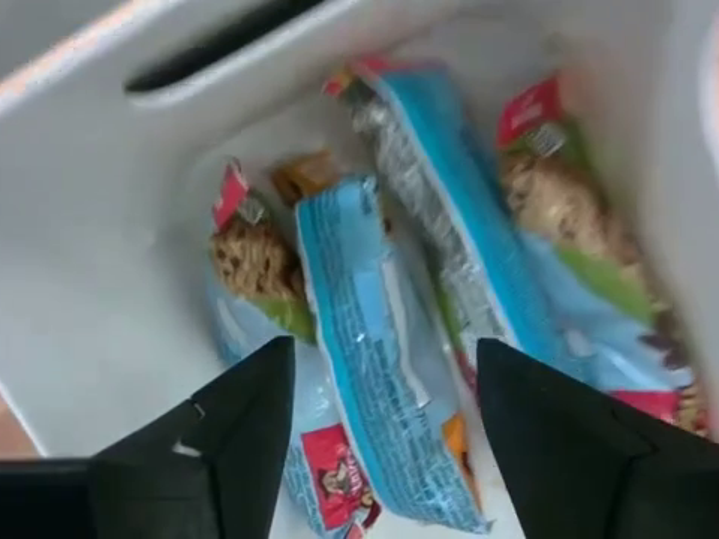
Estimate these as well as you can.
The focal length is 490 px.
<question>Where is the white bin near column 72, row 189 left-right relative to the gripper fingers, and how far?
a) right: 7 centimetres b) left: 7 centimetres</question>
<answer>b</answer>
